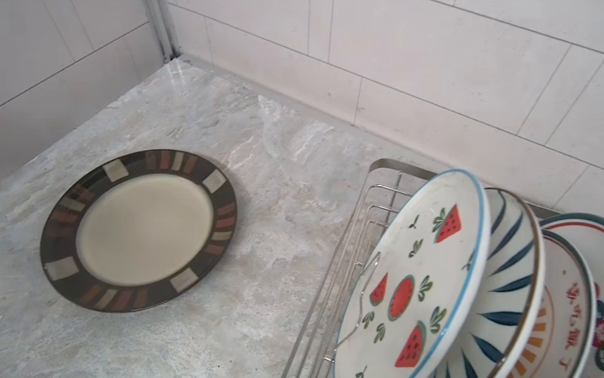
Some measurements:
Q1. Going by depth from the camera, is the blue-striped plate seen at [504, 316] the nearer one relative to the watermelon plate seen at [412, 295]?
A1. Yes.

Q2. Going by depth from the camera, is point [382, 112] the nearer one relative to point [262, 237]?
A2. No.

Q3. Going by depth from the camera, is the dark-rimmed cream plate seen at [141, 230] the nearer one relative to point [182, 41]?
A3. Yes.

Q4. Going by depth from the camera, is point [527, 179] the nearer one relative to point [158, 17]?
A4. Yes.

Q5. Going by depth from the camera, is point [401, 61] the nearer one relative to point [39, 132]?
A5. Yes.

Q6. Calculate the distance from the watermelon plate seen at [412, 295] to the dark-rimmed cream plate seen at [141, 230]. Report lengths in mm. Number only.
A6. 336

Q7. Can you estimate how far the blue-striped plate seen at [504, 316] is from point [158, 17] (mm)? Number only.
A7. 715

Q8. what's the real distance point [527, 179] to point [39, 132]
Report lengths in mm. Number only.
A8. 764

